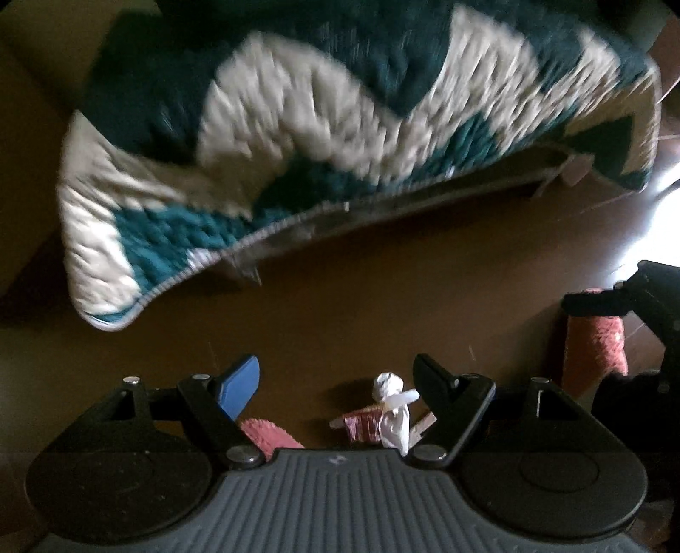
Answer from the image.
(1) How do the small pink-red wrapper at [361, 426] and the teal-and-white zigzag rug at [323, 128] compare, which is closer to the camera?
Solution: Should be the teal-and-white zigzag rug.
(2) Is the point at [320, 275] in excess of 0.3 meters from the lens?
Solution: Yes.
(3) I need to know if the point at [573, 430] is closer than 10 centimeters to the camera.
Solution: Yes.
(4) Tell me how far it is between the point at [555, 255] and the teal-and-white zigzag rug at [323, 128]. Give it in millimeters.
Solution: Around 525 millimeters, point to point.
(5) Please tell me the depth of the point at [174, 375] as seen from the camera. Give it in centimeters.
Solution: 48.2 centimeters, roughly.
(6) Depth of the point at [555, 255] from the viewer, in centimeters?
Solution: About 49.0 centimeters.
